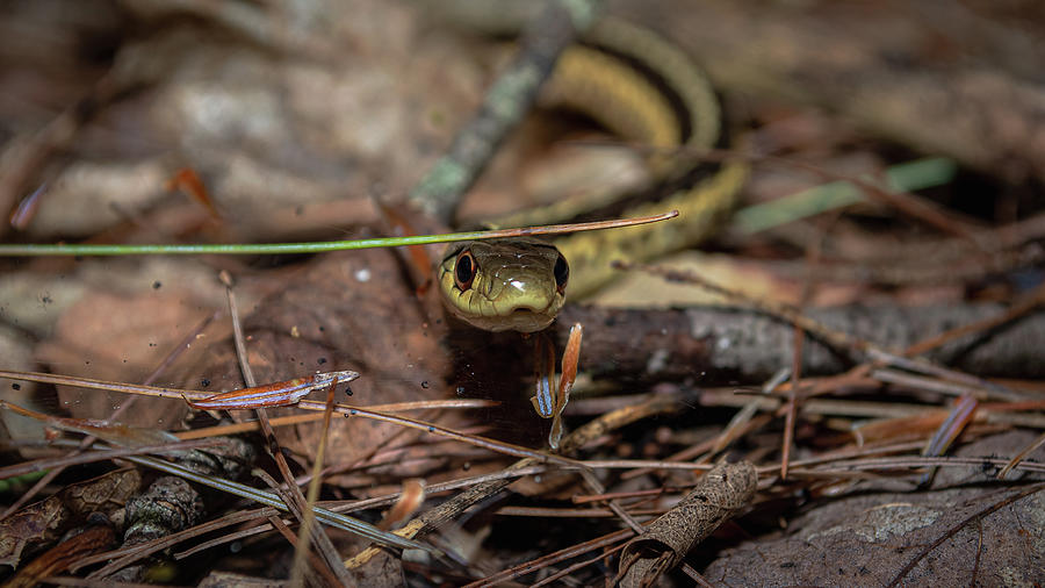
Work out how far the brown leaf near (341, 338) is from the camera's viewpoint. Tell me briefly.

I'd estimate 3.4 inches.

